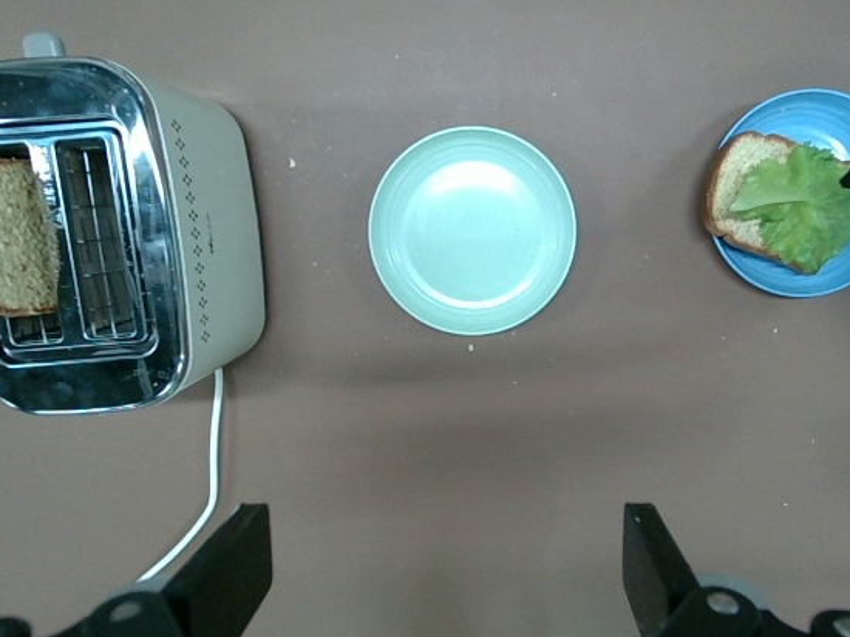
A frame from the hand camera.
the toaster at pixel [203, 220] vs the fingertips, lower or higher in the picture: higher
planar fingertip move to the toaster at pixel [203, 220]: left by 21 cm and up by 9 cm
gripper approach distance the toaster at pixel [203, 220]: 30 cm
